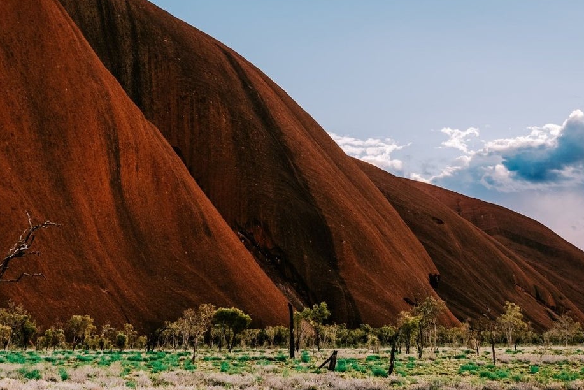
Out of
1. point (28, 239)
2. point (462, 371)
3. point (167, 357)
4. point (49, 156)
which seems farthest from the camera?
point (49, 156)

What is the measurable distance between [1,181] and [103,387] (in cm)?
5212

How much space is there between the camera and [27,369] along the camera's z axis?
92.7ft

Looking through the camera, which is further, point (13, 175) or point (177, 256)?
point (177, 256)

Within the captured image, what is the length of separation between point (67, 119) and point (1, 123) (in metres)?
8.49

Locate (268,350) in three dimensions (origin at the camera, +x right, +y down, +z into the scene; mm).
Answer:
(-2128, 15476, 63949)

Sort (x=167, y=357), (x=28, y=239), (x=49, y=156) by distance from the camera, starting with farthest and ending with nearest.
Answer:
(x=49, y=156), (x=28, y=239), (x=167, y=357)

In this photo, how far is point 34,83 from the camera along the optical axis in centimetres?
7729

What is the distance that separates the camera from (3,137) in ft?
230

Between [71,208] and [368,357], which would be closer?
[368,357]

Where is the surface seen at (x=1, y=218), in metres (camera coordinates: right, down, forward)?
(-28.48, 2.02, 63.37)

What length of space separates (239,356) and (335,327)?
33.9 m

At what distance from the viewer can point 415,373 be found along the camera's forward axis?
3009 cm

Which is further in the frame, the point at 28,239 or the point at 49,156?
the point at 49,156

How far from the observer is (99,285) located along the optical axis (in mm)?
69325

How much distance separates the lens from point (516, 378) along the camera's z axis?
26428 mm

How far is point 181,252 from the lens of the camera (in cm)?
8219

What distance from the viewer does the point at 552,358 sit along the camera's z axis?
43.4 m

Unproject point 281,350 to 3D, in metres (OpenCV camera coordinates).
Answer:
(-0.80, 14.86, 61.05)

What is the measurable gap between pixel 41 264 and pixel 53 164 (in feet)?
43.9

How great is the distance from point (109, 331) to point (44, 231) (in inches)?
522

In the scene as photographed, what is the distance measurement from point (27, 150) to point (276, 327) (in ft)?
117

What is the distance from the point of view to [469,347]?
256 ft
